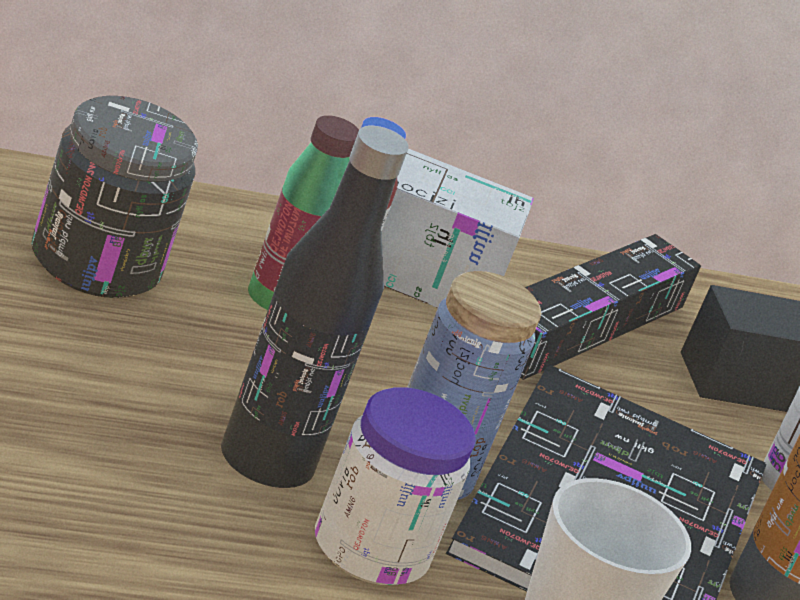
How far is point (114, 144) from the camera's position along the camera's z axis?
1.686 meters

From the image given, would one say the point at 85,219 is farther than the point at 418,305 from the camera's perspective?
No

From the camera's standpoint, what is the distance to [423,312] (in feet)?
6.053

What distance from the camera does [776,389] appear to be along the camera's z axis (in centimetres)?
187.4

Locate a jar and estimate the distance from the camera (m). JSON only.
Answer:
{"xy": [395, 486], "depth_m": 1.531}

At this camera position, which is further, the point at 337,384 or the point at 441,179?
the point at 441,179

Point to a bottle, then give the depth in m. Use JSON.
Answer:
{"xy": [316, 324], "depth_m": 1.561}

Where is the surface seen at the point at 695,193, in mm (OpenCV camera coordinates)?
(257, -93, 2347)

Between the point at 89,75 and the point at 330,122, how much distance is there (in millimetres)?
476

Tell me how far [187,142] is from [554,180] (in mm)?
650

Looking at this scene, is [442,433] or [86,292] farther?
[86,292]

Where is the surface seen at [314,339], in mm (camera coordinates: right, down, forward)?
(-50, 23, 1566)

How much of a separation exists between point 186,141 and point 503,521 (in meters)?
0.317

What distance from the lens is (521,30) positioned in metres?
2.217

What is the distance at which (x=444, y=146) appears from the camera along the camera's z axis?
2268 millimetres

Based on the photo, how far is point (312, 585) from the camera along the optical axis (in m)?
1.555

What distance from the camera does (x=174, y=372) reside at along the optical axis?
5.546 feet

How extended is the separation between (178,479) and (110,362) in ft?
0.375

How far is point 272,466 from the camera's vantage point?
63.55 inches
